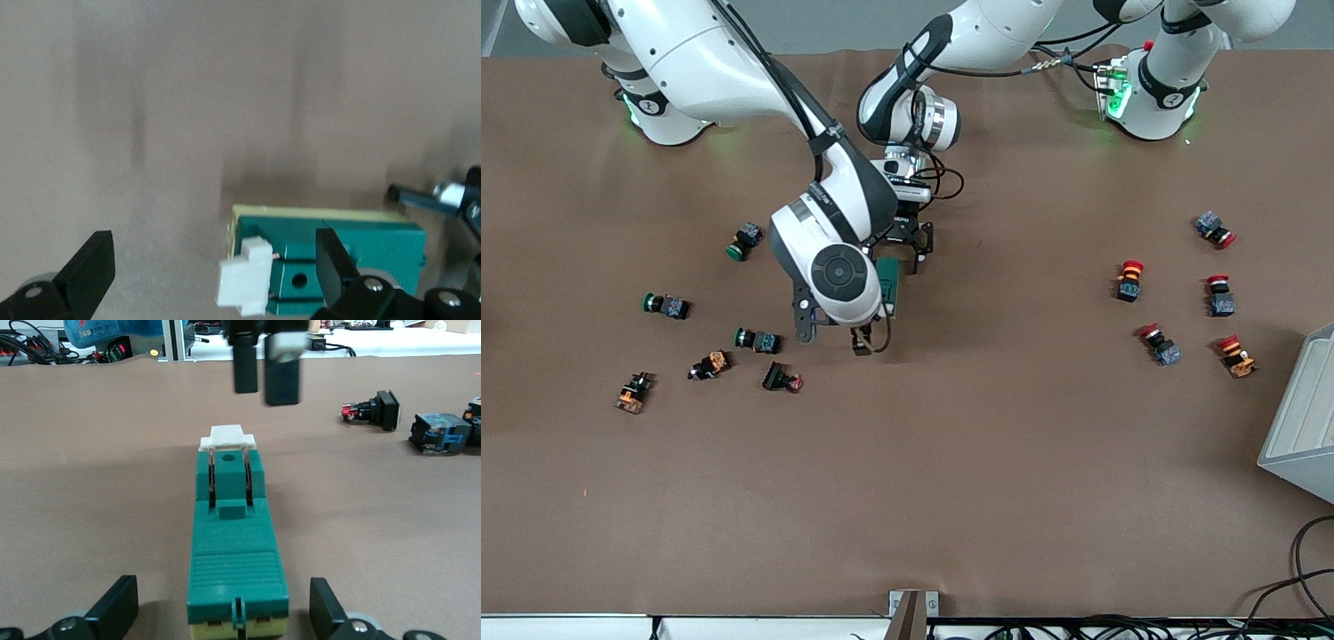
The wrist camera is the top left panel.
Query: Estimate how much forward motion is left before the fingertips draw level with the toggle at [245, 284].
Result: 0.9 centimeters.
Query: Is the toggle at [245, 284] sitting left or right of the fingertips?
(A) right (B) left
Result: (A) right
